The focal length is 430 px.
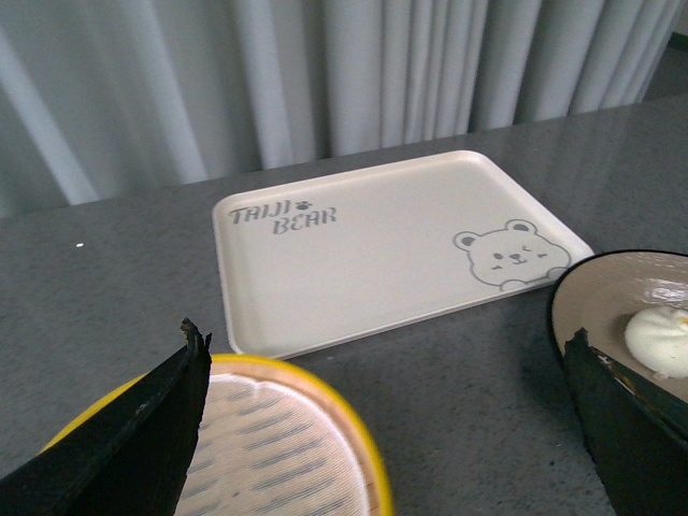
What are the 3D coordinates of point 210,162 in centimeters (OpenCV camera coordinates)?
(-18.6, -14.1, 59.6)

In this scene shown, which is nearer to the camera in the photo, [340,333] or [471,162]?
[340,333]

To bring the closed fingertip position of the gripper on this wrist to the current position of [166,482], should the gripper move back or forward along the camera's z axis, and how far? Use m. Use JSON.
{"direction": "back", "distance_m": 0.021}

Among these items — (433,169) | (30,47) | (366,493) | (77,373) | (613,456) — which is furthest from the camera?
(433,169)

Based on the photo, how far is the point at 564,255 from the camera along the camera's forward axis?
0.47 m

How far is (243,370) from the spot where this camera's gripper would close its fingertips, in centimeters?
23.1

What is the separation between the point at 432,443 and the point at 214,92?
485 millimetres

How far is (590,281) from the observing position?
380 mm

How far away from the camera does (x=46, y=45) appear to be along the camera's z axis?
18.40 inches

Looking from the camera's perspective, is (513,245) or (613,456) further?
(513,245)

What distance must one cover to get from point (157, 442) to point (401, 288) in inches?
14.97

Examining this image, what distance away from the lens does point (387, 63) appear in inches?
22.09

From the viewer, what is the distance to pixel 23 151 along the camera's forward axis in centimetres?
54.0

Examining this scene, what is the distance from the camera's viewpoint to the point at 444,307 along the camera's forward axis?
0.41 m

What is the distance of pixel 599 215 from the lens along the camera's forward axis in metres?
0.53

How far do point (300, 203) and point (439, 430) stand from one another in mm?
352

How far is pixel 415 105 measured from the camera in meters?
0.61

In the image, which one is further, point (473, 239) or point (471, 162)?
point (471, 162)

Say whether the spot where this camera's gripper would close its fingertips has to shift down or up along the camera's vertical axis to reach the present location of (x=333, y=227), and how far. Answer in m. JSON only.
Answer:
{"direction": "up", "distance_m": 0.067}

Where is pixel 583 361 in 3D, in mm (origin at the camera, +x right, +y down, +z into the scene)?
(51, 21, 92)

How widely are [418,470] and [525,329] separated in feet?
0.56

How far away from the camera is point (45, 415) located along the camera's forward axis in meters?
0.35

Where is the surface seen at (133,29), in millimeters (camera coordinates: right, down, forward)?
(-239, -266, 482)

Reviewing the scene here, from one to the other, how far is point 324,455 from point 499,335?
0.20 m

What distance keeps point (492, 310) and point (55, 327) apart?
435mm

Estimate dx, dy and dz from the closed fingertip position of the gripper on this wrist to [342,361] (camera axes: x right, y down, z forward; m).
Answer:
(-0.011, 0.065, 0.278)

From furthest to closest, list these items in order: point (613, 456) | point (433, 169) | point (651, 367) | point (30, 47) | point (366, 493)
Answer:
point (433, 169) → point (30, 47) → point (651, 367) → point (366, 493) → point (613, 456)
